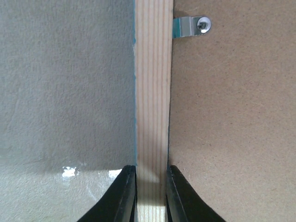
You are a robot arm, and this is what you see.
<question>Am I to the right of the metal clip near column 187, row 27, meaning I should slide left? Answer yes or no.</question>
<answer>No</answer>
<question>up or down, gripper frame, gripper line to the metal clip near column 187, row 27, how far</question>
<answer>7.1 cm up</answer>
